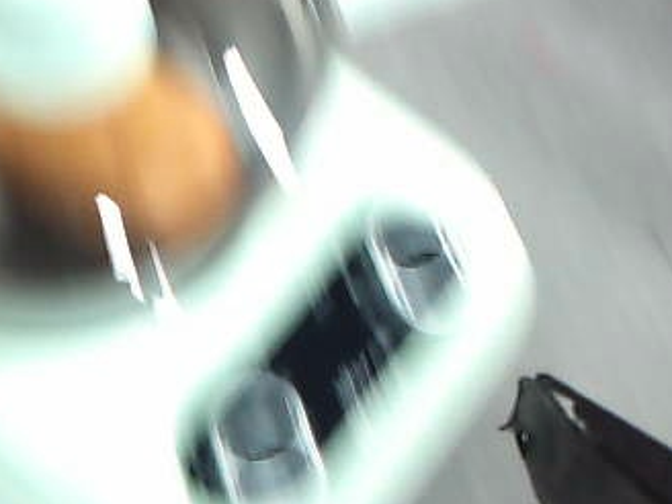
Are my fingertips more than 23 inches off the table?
no
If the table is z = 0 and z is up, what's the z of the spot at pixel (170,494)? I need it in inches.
2.3
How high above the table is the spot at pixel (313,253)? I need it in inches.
2.3
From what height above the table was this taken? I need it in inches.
14.6
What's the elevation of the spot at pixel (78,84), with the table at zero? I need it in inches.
6.4
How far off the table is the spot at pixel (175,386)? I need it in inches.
2.3
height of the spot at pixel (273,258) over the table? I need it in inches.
2.3
